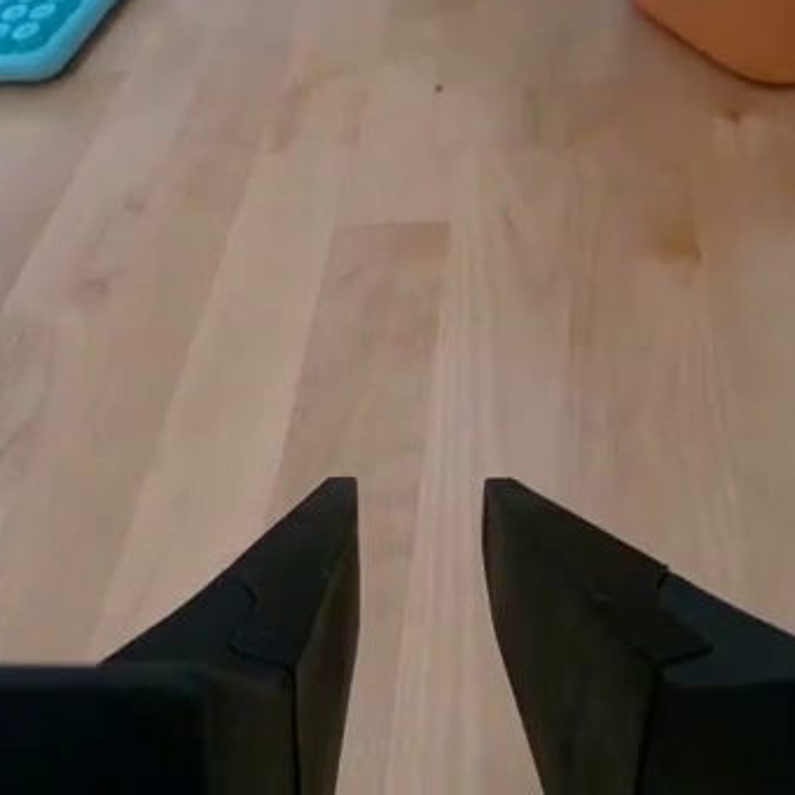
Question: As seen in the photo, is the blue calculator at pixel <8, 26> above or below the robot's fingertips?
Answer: above

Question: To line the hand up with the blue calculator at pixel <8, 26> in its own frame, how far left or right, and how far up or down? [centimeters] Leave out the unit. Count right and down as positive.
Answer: (-20.8, -9.8)

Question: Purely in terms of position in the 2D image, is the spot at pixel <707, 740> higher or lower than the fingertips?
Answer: lower

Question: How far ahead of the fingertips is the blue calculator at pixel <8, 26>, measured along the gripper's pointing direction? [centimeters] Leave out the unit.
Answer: 36.0

